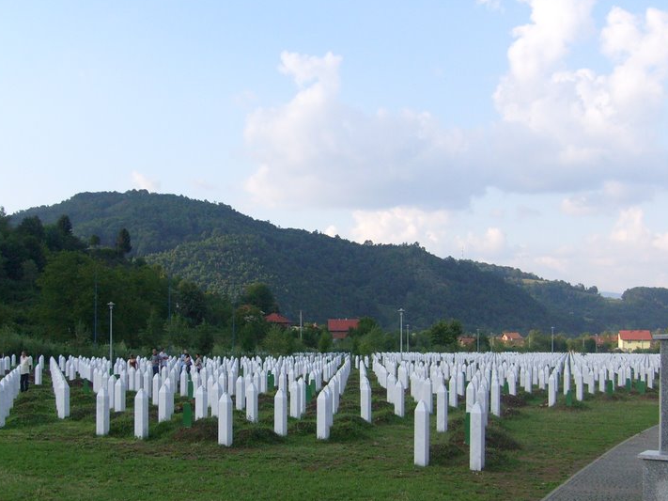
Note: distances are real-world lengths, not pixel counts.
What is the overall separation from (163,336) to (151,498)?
46.9m

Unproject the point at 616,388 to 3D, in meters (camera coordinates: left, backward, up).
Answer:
(-10.98, -31.28, -5.37)

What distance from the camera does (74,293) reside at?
58.1 m

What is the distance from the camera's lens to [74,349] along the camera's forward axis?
4610 centimetres

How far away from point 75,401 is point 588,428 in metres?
13.4

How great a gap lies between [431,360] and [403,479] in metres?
37.5

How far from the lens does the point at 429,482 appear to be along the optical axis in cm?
1099

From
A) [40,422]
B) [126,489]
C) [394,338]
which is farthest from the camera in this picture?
[394,338]

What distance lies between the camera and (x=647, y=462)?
694cm

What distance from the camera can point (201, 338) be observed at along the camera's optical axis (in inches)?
2050

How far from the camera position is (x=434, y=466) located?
12306 millimetres

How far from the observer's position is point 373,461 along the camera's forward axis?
501 inches

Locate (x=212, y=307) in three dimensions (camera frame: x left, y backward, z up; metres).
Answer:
(11.81, -78.16, -5.60)

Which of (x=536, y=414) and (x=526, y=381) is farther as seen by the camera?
(x=526, y=381)

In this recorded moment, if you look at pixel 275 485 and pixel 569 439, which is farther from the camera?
pixel 569 439

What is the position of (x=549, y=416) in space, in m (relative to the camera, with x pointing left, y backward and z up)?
(-5.66, -21.14, -4.38)

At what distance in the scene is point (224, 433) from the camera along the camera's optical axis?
14.1 meters

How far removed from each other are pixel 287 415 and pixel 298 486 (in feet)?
28.7

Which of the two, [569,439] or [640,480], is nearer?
[640,480]

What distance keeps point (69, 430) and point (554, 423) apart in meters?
11.3

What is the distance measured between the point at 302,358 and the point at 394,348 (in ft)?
90.4

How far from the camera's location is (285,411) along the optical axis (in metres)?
15.3

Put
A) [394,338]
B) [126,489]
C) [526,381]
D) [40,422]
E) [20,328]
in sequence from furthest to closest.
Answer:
[394,338] → [20,328] → [526,381] → [40,422] → [126,489]
